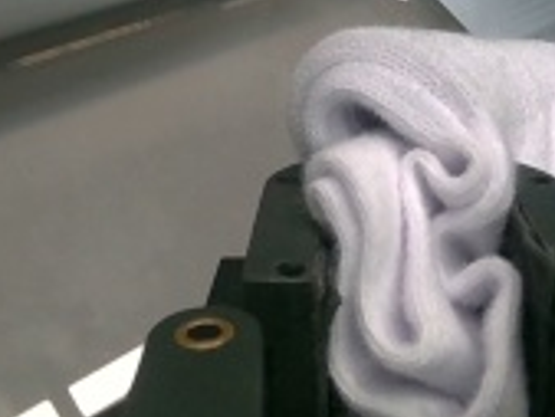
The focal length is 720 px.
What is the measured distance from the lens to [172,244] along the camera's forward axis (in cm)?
17.1

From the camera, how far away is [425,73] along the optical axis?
9.2cm

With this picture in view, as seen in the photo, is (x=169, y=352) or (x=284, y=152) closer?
(x=169, y=352)

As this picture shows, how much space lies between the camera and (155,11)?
0.204 m

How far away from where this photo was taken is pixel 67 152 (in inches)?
6.99

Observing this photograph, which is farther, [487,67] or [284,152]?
[284,152]

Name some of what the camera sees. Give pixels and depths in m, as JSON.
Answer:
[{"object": "bunched white sock", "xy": [438, 264], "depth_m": 0.086}]

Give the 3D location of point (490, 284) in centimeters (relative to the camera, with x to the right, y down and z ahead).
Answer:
(2.6, 0.9, 8.4)

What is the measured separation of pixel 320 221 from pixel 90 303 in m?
0.084

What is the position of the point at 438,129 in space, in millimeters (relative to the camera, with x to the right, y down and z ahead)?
(21, -10, 89)

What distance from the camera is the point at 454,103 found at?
0.091 m

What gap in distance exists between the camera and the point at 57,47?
0.629ft

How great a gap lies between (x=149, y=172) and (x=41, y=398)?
0.059 meters

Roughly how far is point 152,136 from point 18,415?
0.074 m

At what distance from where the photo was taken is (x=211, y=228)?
0.175m

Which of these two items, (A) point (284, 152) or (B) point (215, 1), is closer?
(A) point (284, 152)

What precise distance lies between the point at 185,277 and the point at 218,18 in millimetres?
84

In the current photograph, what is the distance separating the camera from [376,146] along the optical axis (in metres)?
0.091
